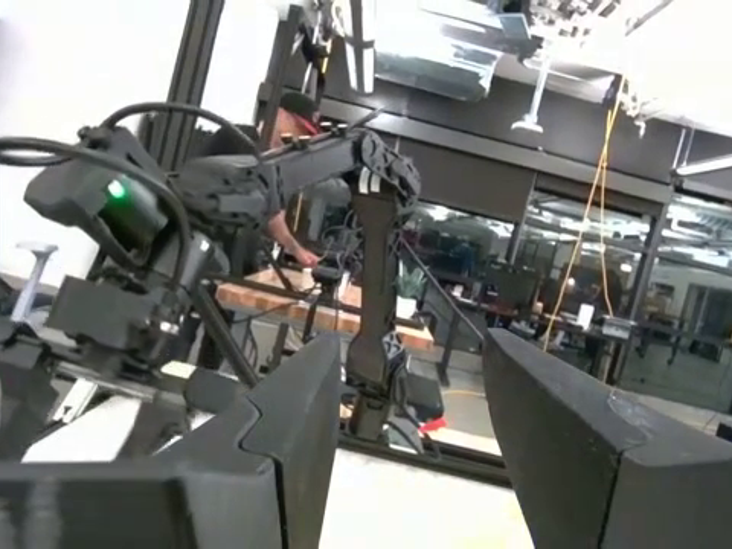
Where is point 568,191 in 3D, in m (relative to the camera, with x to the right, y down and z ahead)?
(1.592, -0.654, 3.838)

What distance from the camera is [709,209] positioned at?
3.894 metres

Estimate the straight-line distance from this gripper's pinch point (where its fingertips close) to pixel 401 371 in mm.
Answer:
610

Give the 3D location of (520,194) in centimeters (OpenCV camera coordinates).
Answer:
(120.5, -62.2, 380.6)

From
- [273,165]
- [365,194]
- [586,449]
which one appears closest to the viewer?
[586,449]

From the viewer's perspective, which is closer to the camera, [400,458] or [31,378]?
[31,378]

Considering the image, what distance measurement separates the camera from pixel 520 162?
12.432 feet

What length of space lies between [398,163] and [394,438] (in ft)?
1.339

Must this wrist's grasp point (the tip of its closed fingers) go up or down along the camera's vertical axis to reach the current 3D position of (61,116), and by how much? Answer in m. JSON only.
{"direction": "up", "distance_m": 0.915}

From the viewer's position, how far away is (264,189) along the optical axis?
0.437 metres

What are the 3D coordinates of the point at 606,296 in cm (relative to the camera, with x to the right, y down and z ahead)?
(191.7, 17.6, 387.5)

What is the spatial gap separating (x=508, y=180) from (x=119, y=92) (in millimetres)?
2710

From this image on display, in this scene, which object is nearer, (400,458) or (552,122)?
(400,458)

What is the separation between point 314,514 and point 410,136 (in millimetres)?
3823

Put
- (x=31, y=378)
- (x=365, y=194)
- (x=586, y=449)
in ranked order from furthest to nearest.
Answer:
1. (x=365, y=194)
2. (x=31, y=378)
3. (x=586, y=449)

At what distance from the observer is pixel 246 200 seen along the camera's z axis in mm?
412

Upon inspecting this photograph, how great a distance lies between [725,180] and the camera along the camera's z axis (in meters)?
3.860

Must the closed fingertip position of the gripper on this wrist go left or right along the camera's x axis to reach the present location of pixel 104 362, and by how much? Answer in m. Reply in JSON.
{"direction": "left", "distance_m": 0.191}

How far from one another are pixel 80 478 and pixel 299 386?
0.145 ft

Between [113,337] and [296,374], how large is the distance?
0.964ft

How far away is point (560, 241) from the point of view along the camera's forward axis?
3.846 m

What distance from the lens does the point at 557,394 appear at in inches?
3.02

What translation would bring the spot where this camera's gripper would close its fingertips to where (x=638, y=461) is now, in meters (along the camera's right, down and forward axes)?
(0.019, 0.003, -0.051)

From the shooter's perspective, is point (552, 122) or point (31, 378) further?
point (552, 122)

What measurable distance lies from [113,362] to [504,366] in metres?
0.315

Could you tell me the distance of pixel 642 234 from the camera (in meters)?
3.903

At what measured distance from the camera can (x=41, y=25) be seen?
2.766 metres
